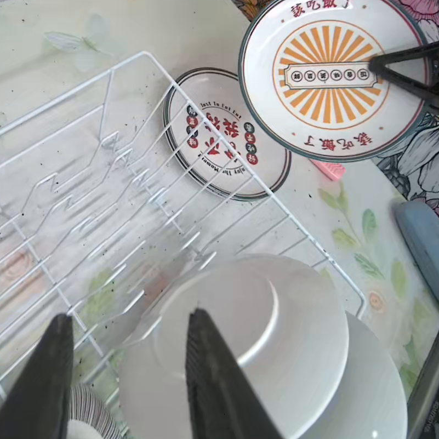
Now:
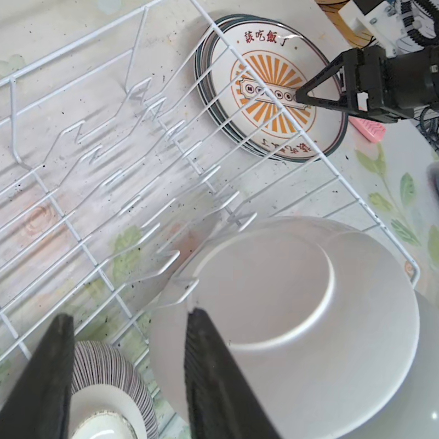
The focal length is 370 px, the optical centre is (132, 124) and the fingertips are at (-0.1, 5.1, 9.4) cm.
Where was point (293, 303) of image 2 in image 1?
[244, 331]
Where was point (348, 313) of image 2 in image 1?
[290, 337]
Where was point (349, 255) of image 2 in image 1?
[292, 287]
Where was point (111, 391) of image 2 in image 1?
[79, 426]
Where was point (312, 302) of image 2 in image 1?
[259, 330]
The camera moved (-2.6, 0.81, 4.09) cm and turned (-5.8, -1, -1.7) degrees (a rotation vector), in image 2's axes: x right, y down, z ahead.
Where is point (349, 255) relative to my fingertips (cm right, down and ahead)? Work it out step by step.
In image 1: (292, 287)
Lens distortion: small
With the camera's turn undone = (292, 287) rotated by (5.8, 1, 1.7) degrees = (289, 250)
Parallax in x = 289 - 349 = -60 px
Pixels from centre = 289 - 132 = 157 px
Depth = (focal length × move right - pixels from centre × move ahead) / parallax = (370 × (-2.6) - 157 × 4.09) / (-60) = (-962 - 642.13) / (-60) = -1604.13 / (-60) = 26.7 cm
Right of the camera ≈ 15.7 cm
Down from the camera ≈ 8.9 cm
Offset = (right, down, depth) - fingertips = (15.7, 8.9, 26.7) - (-0.1, 5.1, 9.4) = (15.8, 3.8, 17.3) cm
Would closing now pinch that exact spot? no
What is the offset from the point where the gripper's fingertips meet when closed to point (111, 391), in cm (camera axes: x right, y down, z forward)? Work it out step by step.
In image 1: (79, 426)
Lens distortion: small
With the camera's turn undone = (79, 426) rotated by (5.8, 1, 1.7) degrees = (81, 366)
Parallax in x = 81 - 111 = -30 px
Pixels from centre = 81 - 132 = -51 px
Depth = (focal length × move right - pixels from centre × move ahead) / parallax = (370 × (-2.6) - (-51) × 4.09) / (-30) = (-962 - (-208.59)) / (-30) = -753.41 / (-30) = 25.1 cm
Right of the camera ≈ -1.4 cm
Down from the camera ≈ 17.0 cm
Offset = (right, down, depth) - fingertips = (-1.4, 17.0, 25.1) - (-0.1, 5.1, 9.4) = (-1.3, 11.9, 15.7) cm
Would closing now pinch that exact spot? no
